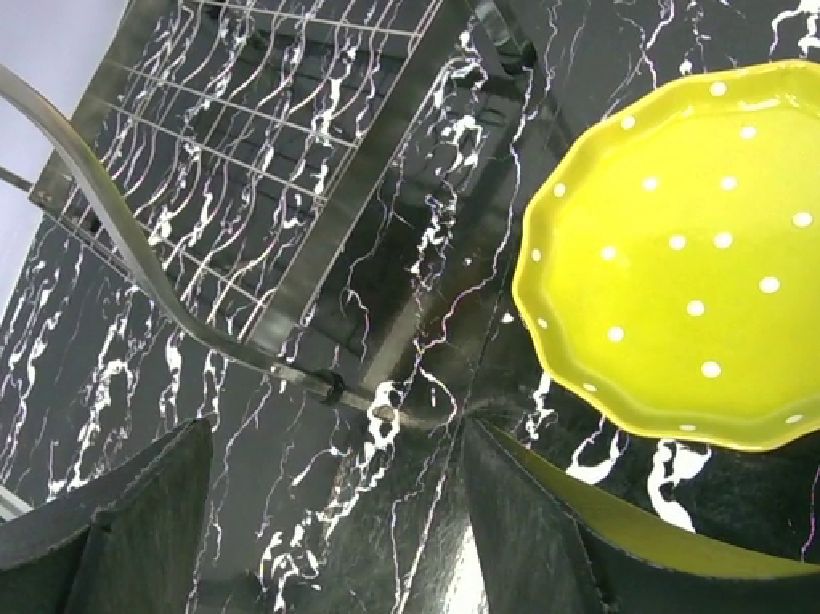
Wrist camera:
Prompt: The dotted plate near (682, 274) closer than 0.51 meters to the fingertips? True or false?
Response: true

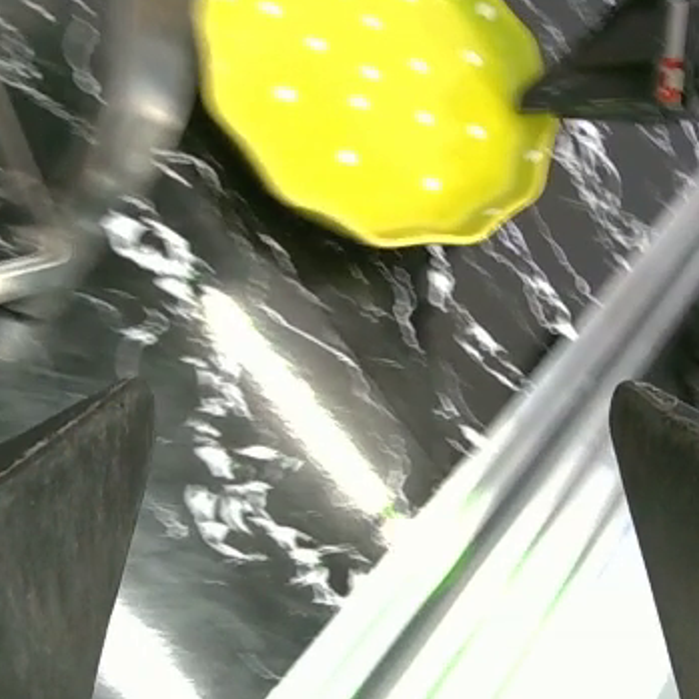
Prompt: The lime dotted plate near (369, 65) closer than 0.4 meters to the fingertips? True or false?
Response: true

